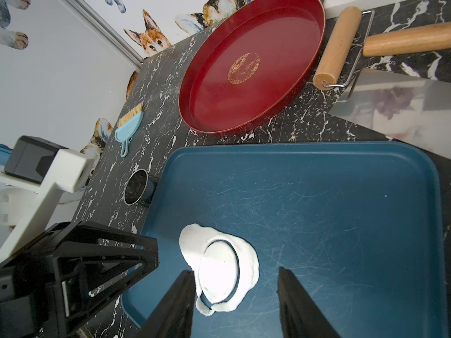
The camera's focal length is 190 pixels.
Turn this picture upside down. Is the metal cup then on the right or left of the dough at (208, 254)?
Right.

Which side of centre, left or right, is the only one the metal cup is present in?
Left.

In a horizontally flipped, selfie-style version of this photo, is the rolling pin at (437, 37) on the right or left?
Left.

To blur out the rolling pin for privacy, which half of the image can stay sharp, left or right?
Left.

